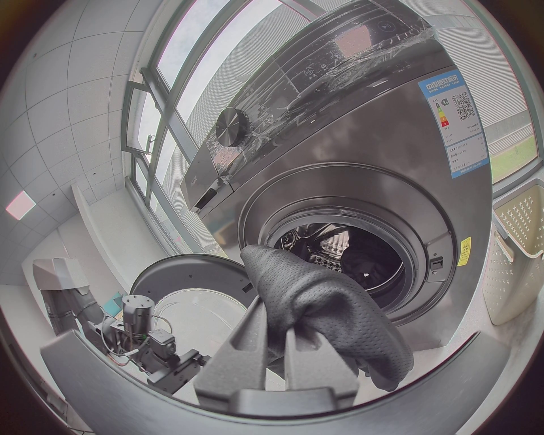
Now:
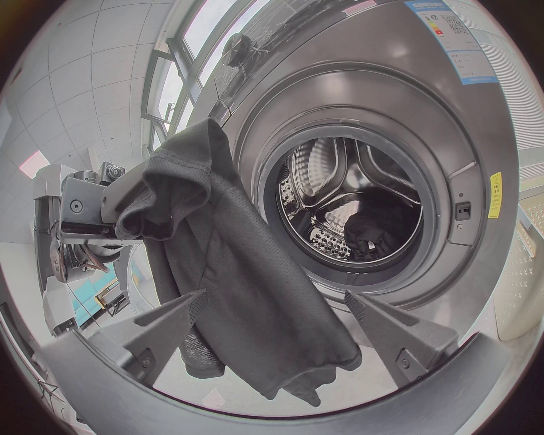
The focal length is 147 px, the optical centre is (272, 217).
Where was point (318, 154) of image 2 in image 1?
hidden
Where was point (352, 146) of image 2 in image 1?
hidden
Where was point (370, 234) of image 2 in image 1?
[364, 267]
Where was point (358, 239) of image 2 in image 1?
[354, 270]
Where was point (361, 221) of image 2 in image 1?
[355, 255]
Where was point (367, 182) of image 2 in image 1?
hidden
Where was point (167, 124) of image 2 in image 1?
[148, 155]
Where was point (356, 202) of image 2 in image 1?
[346, 232]
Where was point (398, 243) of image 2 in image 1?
[388, 272]
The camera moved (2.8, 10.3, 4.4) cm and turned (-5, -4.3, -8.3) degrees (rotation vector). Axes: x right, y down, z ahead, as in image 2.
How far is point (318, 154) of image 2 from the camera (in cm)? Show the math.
Match in image 1: hidden, so can't triangulate
Estimated depth ≈ 46.5 cm
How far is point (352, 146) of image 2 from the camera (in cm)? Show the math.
Match in image 1: hidden, so can't triangulate
Estimated depth ≈ 37.1 cm
